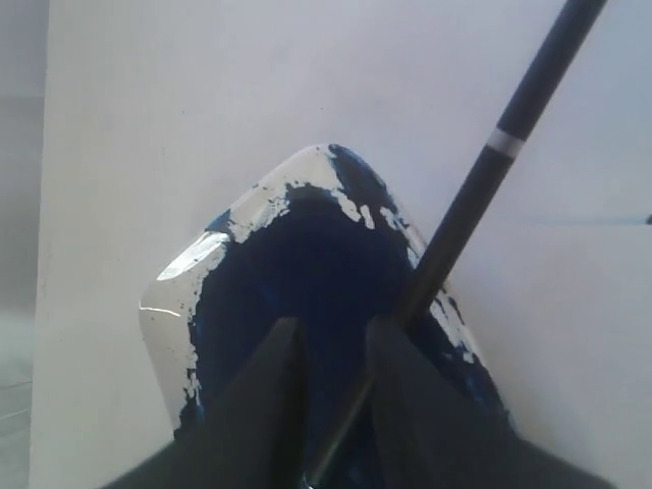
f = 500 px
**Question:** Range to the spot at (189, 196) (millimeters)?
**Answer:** 334mm

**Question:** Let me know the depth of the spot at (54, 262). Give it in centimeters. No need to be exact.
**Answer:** 54cm

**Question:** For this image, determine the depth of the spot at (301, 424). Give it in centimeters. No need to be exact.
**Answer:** 12cm

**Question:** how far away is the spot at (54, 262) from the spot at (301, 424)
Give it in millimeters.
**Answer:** 505mm

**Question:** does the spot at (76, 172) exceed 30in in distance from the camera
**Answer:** no

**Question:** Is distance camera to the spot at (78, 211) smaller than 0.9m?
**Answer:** yes

